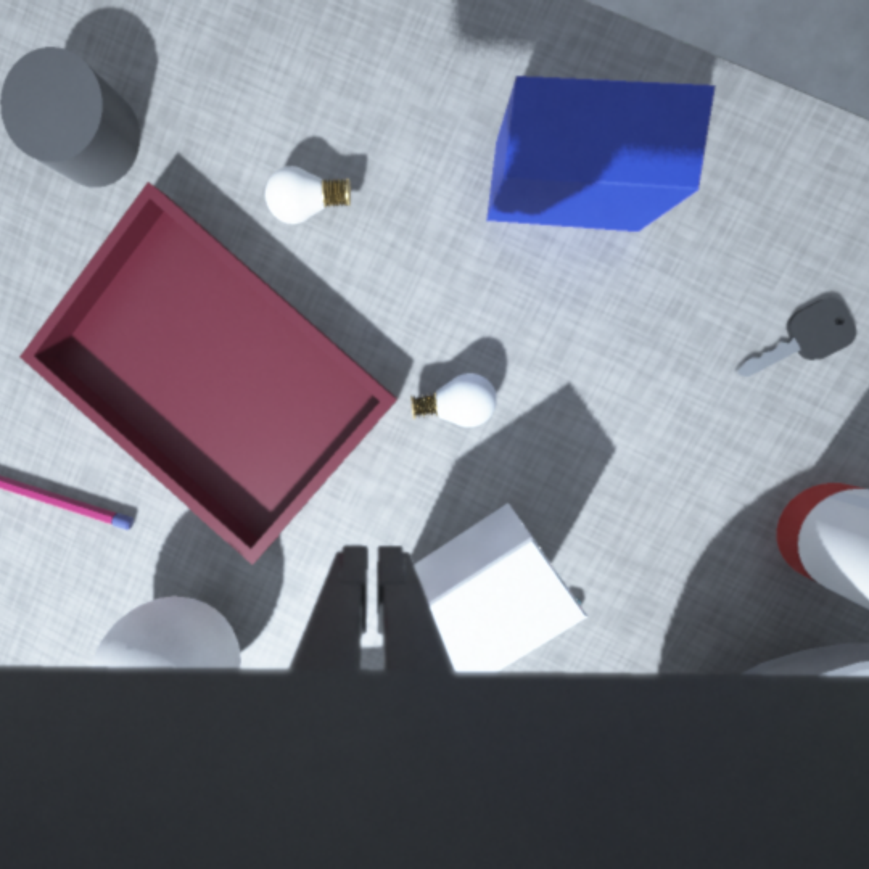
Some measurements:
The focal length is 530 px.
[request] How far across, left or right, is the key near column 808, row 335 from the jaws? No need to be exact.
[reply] Right: 19 cm.
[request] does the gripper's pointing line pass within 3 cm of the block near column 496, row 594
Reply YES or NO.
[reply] NO.
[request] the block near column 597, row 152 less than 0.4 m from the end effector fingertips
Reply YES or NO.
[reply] YES.
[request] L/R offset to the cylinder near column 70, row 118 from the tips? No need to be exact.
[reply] Left: 13 cm.
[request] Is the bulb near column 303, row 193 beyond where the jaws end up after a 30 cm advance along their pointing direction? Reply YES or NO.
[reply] NO.
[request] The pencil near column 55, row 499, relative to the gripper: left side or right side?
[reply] Left.
